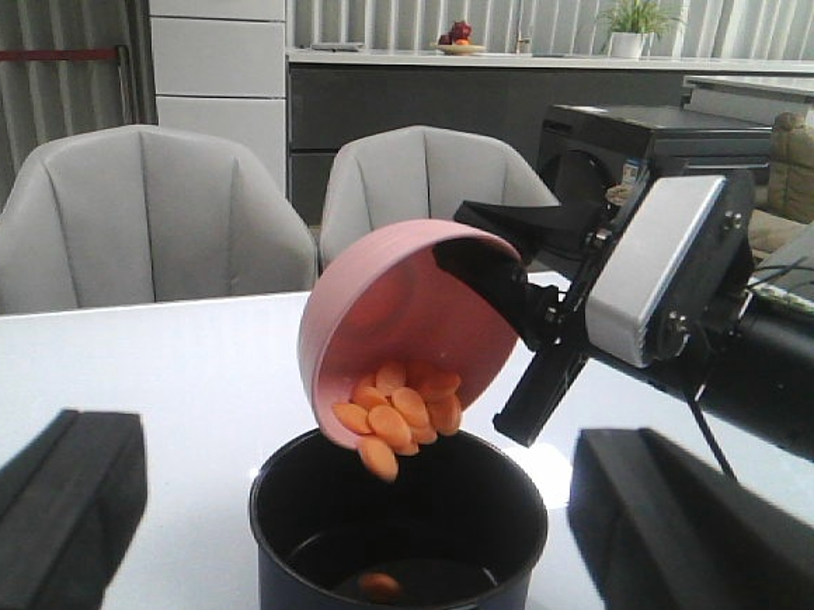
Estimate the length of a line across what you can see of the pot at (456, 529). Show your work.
Actual size ≈ 14.5 cm
Edge pixels: (258, 551), (541, 551)
Apparent size = 541 − 258 = 283 px
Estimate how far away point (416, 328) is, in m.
0.399
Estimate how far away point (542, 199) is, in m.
1.236
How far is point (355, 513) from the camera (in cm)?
48.9
